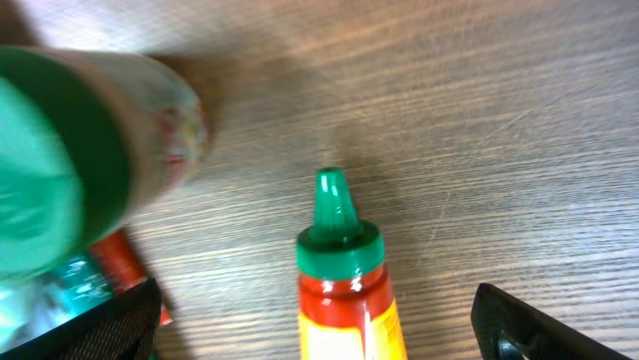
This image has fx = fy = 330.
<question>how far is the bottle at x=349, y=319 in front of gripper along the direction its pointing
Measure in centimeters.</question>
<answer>2.4 cm</answer>
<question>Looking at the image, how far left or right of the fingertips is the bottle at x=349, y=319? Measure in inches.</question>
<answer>0.5 in right</answer>
